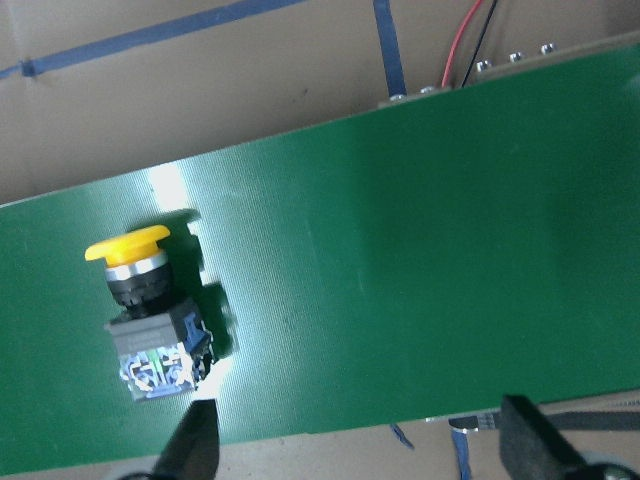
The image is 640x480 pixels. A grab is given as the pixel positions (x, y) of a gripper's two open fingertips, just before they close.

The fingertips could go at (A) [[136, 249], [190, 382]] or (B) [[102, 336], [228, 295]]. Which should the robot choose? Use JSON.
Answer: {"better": "B", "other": "finger_hits_object"}

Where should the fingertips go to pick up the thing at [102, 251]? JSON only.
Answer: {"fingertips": [[98, 329], [231, 299]]}

